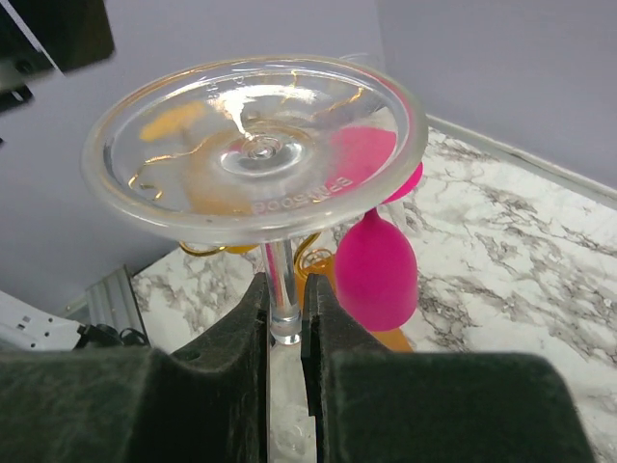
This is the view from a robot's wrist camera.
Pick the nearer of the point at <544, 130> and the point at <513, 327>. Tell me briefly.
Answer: Should be the point at <513, 327>.
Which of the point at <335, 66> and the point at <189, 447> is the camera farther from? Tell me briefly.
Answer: It would be the point at <335, 66>.
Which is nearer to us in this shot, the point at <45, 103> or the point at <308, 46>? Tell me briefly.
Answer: The point at <45, 103> is closest.
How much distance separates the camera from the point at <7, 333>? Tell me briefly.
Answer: It's roughly 437 mm from the lens.
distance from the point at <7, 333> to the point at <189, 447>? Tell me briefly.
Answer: Best guess: 525 mm.
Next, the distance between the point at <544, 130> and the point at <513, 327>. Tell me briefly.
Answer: Roughly 352 mm.
